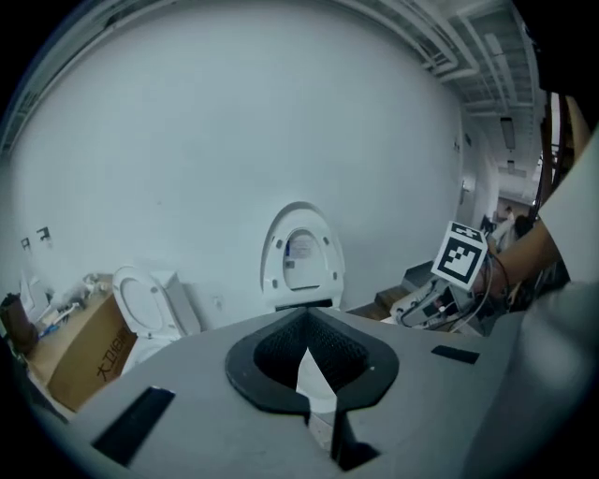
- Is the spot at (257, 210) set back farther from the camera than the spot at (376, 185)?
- No.
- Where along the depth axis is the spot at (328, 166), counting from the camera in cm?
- Approx. 71.7 cm.
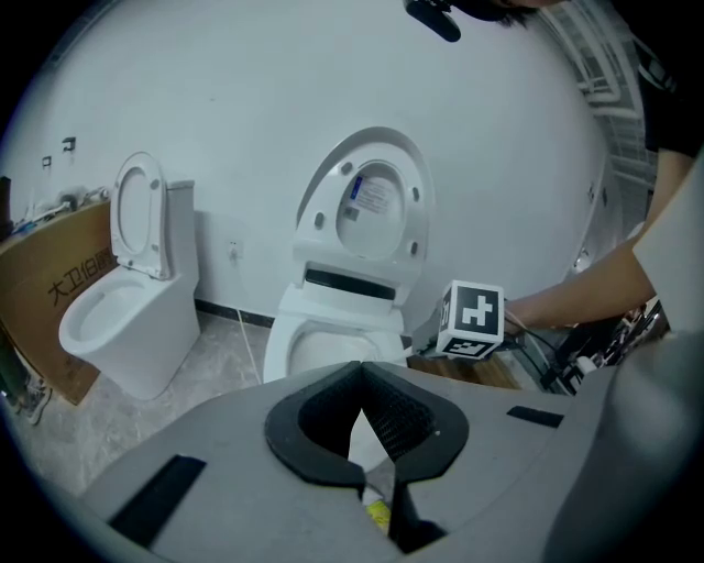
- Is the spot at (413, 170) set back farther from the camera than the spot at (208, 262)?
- No.
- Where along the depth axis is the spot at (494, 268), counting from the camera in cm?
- Approx. 84.3 cm.
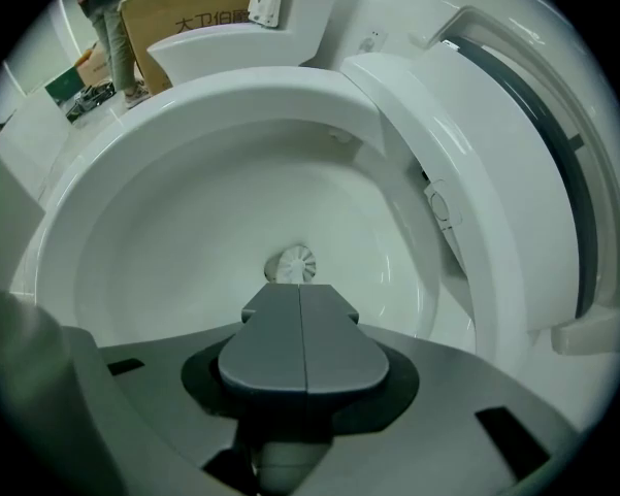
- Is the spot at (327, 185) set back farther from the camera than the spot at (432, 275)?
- Yes.
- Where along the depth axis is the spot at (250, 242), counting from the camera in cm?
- Approx. 23.7 cm.
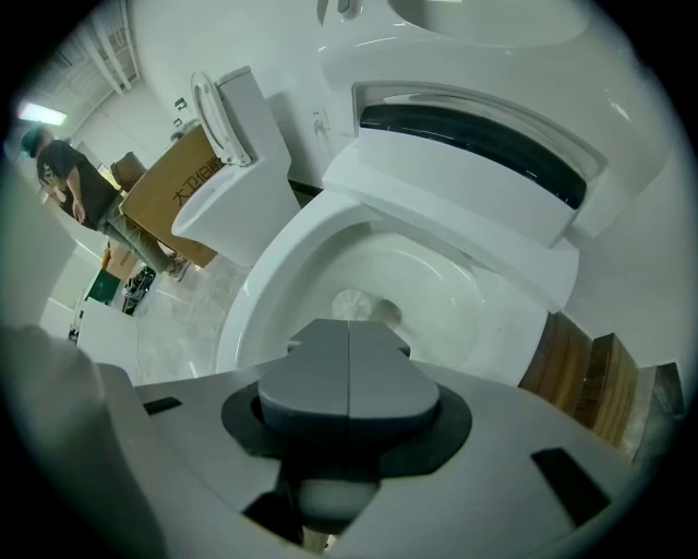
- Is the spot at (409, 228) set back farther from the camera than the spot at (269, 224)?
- No.
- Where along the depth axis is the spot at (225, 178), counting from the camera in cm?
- Approx. 62.7 cm.
